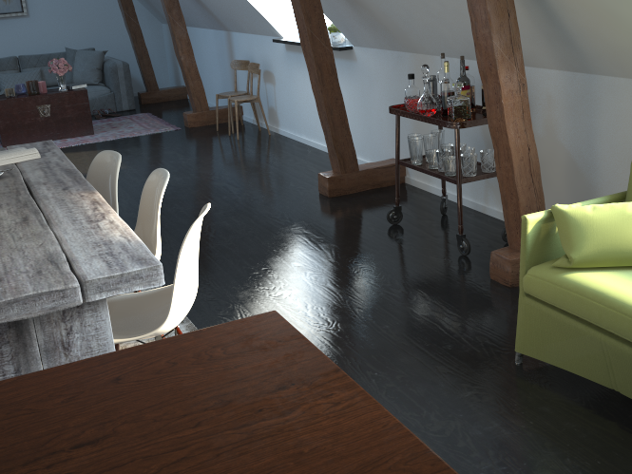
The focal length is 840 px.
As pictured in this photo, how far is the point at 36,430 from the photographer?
52.2 inches

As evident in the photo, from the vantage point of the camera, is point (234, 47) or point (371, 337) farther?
point (234, 47)

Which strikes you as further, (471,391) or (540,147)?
(540,147)

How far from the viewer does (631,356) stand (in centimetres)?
272

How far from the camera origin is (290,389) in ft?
4.49

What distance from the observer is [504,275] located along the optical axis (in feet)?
13.3

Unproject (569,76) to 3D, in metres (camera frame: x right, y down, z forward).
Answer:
(1.31, -0.83, 4.24)

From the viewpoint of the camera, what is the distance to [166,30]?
11563mm

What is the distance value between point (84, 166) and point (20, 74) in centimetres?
349

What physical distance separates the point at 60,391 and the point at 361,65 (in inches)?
206

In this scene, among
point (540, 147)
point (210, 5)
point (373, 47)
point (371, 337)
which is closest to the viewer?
point (371, 337)

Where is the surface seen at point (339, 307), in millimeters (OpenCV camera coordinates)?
(114, 333, 4024)

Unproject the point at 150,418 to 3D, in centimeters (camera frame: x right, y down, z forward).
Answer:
(-25, 28, 133)

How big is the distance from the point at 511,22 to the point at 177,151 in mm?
4744

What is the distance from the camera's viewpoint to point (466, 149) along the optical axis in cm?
472

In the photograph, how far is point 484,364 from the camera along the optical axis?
3.34m

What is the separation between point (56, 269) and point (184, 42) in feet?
22.0

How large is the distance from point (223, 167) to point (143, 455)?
5.95m

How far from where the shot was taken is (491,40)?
3.66 metres

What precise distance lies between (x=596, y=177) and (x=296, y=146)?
3824 mm

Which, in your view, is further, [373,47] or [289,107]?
[289,107]

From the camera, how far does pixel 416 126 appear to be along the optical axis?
5803 millimetres

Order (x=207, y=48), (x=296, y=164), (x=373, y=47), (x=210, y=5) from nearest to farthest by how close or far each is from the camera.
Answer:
(x=373, y=47), (x=296, y=164), (x=210, y=5), (x=207, y=48)
